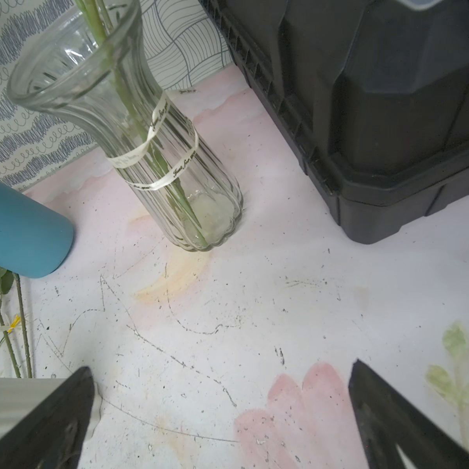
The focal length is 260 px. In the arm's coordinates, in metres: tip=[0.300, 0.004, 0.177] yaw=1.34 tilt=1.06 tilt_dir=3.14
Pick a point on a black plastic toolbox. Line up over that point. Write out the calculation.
Black plastic toolbox: pixel (418, 103)
Going straight down, the gripper lands at: (288, 394)
Offset right in the image ~ 0.096 m
Offset up in the image ~ 0.102 m
Image right, in the arm's axes = (cos(yaw), sin(yaw)) = (cos(1.34), sin(1.34)) = (0.229, 0.973)
Image up, in the arm's axes = (-sin(yaw), cos(yaw)) = (-0.973, 0.229)
Move = offset right * image right + offset up * image up = 0.096 * (0.229, 0.973) + 0.102 * (-0.973, 0.229) = (-0.077, 0.117) m
New position = tip + move = (0.300, 0.004) + (-0.077, 0.117) = (0.223, 0.121) m
Distance to move = sqrt((-0.077)**2 + 0.117**2) = 0.140 m
Lined up already (within 0.02 m)? 0.140 >= 0.02, so no
